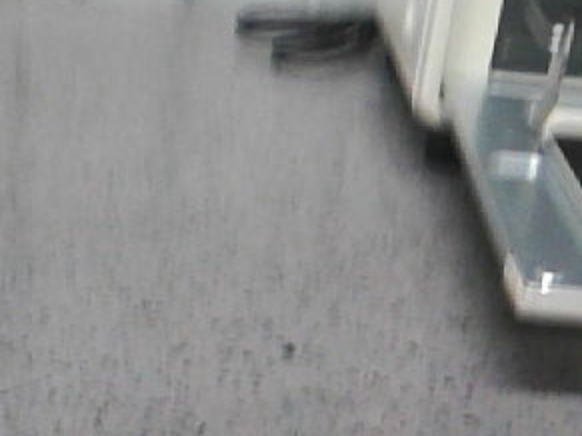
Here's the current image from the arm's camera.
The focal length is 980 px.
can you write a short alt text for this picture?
a blurry view of a speckled grey surface with a white-framed object on the right and something black at the top.
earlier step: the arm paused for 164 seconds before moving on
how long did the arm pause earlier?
it paused for 164 seconds.
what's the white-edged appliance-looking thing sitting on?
a speckled grey surface
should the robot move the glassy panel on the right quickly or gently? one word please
gently
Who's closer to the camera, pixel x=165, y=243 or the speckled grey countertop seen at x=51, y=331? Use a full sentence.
Between pixel x=165, y=243 and the speckled grey countertop seen at x=51, y=331, the one more in the foreground is the speckled grey countertop seen at x=51, y=331.
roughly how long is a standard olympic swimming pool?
it's 50 metres long.
